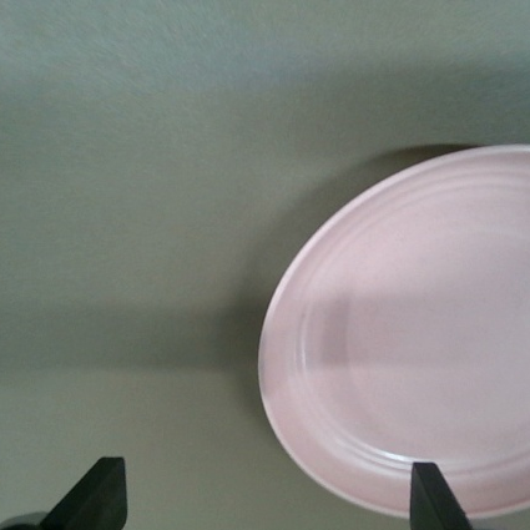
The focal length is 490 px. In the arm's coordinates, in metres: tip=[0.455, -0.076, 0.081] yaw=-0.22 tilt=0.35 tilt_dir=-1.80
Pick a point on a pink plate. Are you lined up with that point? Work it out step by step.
Pink plate: at (485, 321)
Going straight down, the gripper lands at: (277, 374)
Offset right in the picture ≈ 0.100 m
Offset up in the picture ≈ 0.018 m
Picture right, in the arm's axes = (cos(yaw), sin(yaw)) = (cos(-0.22), sin(-0.22)) = (0.976, -0.218)
Picture up, in the arm's axes = (-sin(yaw), cos(yaw)) = (0.218, 0.976)
Move = offset right · picture right + offset up · picture up = 0.100 · (0.976, -0.218) + 0.018 · (0.218, 0.976) = (0.102, -0.004) m
Target = tip + move = (0.455, -0.076) + (0.102, -0.004) = (0.557, -0.080) m
Length of the move = √(0.102² + (-0.004)²) = 0.102 m
Lined up (within 0.02 m)? 0.102 ≥ 0.02, so no
